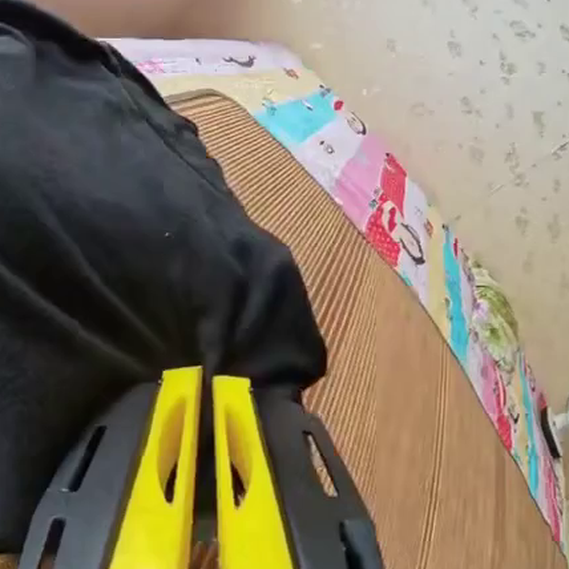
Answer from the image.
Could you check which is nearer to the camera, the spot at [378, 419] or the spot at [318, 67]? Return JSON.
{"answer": "spot at [378, 419]"}
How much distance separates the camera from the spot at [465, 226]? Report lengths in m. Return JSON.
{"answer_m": 1.69}
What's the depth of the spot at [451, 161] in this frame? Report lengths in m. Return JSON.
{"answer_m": 1.60}
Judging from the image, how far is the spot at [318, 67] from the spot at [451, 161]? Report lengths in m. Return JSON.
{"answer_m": 0.70}
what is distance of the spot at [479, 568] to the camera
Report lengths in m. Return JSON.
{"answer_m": 0.63}
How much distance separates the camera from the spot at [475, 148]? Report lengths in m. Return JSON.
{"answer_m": 1.54}
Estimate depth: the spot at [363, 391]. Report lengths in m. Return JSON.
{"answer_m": 0.61}
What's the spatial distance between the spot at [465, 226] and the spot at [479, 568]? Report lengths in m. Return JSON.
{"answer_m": 1.43}
